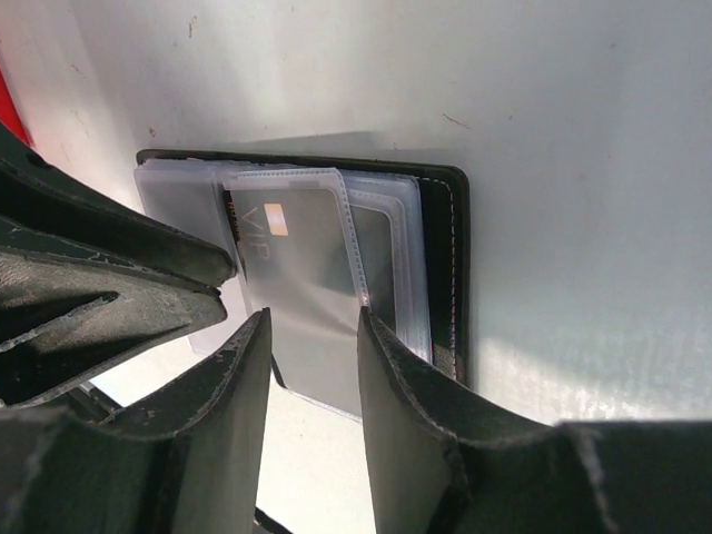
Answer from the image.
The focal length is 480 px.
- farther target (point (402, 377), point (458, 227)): point (458, 227)
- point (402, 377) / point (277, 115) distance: 100 mm
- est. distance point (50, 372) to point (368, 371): 116 mm
